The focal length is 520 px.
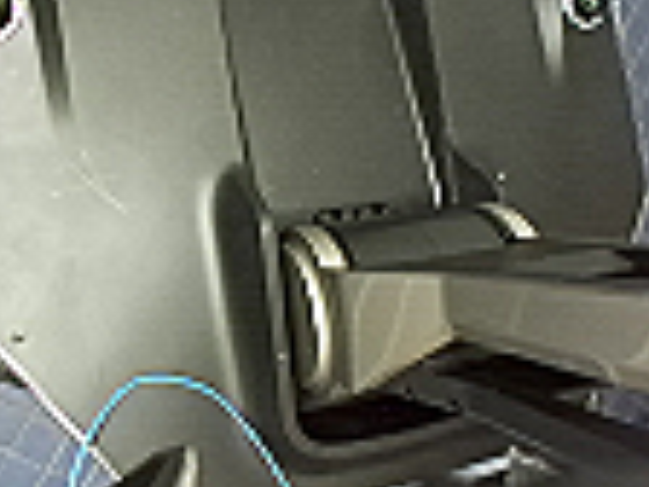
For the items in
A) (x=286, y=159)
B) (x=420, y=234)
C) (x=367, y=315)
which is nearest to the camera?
(x=367, y=315)

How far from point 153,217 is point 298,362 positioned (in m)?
0.153

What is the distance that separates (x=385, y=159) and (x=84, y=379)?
0.326 meters

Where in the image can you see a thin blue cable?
(159, 379)

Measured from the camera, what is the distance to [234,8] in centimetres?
47.3

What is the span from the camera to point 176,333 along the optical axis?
379 mm

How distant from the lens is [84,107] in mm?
370

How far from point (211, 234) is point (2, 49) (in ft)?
0.650

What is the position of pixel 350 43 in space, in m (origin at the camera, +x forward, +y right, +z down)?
(0.514, 0.023, -0.191)

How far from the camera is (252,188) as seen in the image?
1.267 ft

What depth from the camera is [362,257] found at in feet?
1.136

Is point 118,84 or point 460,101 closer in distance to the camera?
point 118,84

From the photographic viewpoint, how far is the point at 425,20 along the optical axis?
506 mm

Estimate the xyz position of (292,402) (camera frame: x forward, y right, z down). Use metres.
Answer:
(0.376, -0.024, 0.117)

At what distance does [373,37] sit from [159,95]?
0.766 ft

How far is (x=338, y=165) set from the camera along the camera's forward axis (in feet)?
1.591

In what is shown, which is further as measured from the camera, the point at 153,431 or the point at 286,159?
the point at 286,159

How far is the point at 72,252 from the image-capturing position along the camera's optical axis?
35.7 centimetres
